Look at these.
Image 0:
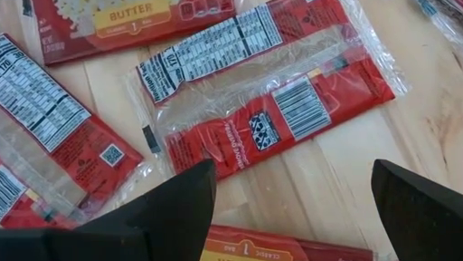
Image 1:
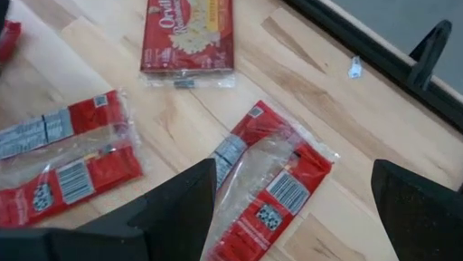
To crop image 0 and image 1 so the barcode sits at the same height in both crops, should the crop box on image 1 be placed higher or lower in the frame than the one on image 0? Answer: lower
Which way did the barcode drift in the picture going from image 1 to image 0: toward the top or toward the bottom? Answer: toward the top
